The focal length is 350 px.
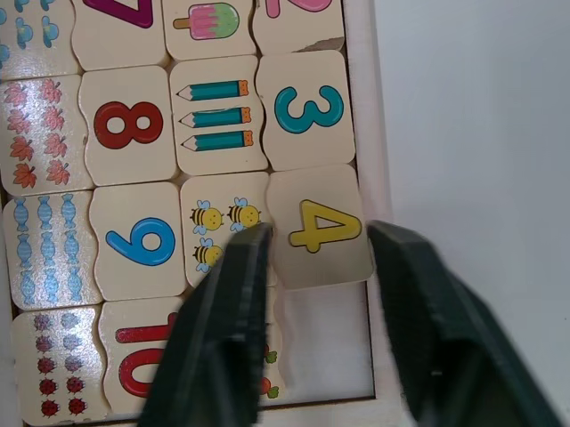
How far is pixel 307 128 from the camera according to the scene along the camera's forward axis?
10.7cm

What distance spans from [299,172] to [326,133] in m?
0.014

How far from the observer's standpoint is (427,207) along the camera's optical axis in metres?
0.111

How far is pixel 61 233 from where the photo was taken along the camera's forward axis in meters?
0.108

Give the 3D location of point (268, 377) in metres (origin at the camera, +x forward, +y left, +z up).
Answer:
(0.111, 0.005, -0.053)

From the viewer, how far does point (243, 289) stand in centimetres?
6.8

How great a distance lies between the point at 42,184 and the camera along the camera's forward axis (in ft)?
0.354

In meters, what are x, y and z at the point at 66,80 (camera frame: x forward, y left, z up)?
(0.106, 0.067, 0.041)

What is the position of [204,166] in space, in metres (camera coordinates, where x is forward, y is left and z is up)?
(0.107, 0.024, 0.014)

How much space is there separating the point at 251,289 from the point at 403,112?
77 millimetres

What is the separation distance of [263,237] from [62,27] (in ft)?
0.299

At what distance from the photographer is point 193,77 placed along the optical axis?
10.6 centimetres

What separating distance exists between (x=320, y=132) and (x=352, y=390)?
8.5 centimetres

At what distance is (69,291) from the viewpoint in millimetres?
109

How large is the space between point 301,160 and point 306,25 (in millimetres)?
42

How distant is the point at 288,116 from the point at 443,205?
5.7 centimetres

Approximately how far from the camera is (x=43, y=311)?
0.109m

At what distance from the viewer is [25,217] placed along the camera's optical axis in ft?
0.355
